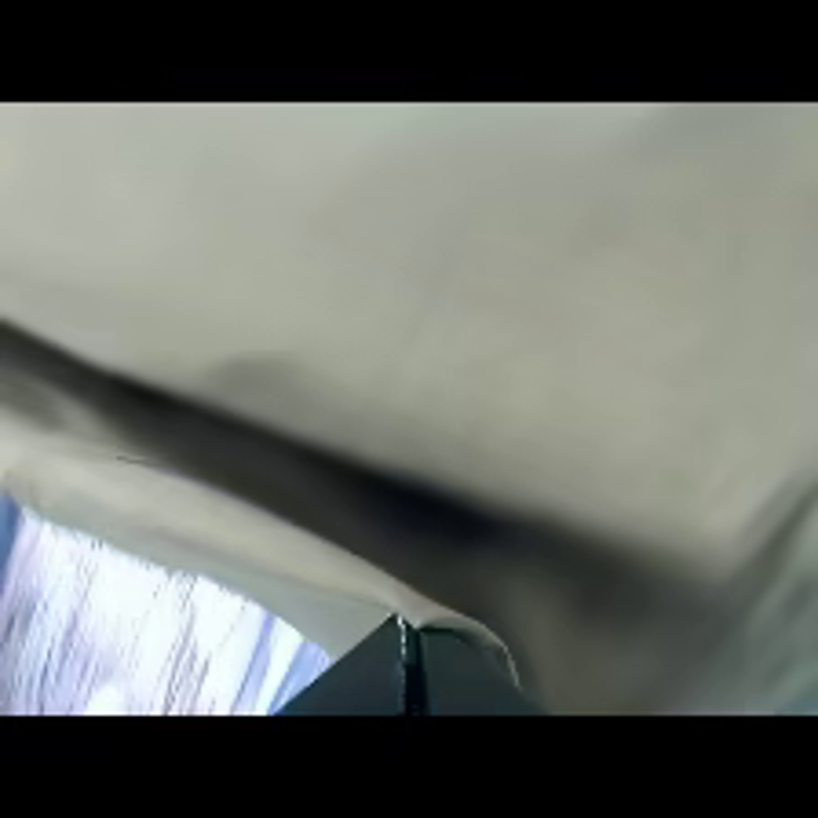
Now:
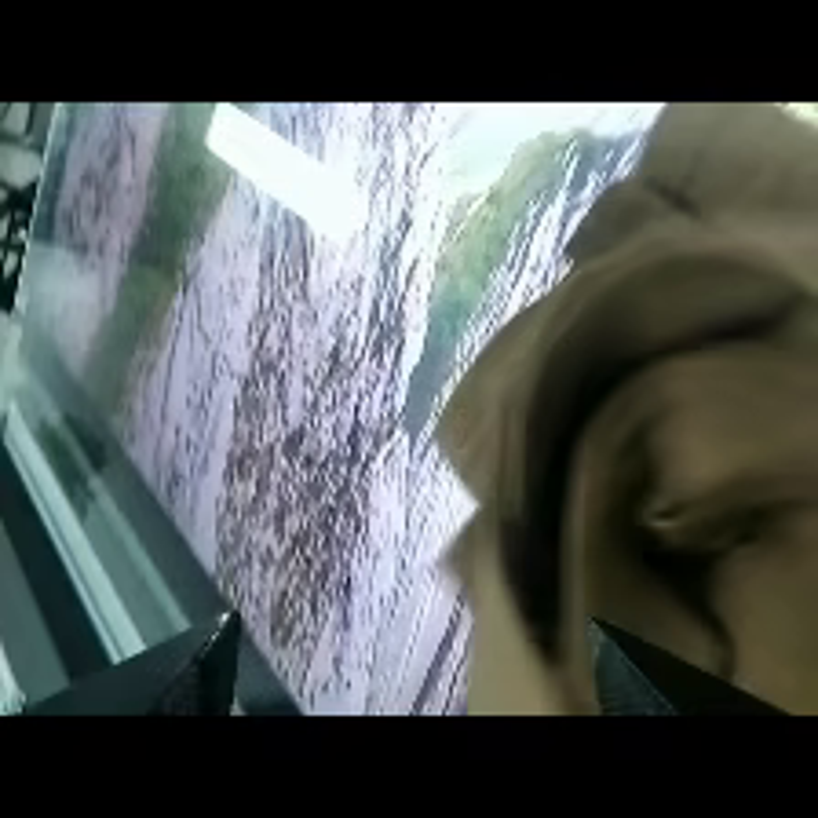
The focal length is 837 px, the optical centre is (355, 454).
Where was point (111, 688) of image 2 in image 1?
on the gripper
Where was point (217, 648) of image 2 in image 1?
on the gripper
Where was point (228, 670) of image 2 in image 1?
on the gripper
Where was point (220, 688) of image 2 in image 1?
on the gripper
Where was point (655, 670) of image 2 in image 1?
on the gripper
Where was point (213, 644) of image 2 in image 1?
on the gripper
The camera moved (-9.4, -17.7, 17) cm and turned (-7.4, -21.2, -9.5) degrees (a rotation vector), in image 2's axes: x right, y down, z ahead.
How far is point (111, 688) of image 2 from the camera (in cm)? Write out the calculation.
Match in image 1: it moves with the camera, so can't triangulate
Depth by eye ≈ 14.4 cm
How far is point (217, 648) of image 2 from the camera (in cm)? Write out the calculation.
Match in image 1: it moves with the camera, so can't triangulate
Depth by eye ≈ 17.6 cm
